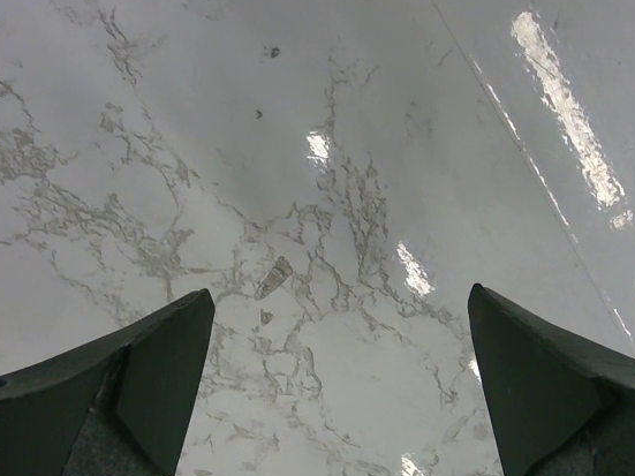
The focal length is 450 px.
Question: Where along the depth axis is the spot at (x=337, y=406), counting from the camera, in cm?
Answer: Looks like 23.1 centimetres.

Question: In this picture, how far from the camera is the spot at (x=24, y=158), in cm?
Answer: Looks like 19.2 centimetres.

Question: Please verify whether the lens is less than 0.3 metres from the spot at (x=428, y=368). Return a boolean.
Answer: true

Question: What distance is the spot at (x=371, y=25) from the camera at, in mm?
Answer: It's about 150 millimetres away.

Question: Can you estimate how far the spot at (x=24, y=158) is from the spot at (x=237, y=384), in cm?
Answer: Best guess: 14.1 centimetres.

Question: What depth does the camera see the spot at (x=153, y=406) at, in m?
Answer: The camera is 0.107 metres from the spot at (x=153, y=406).

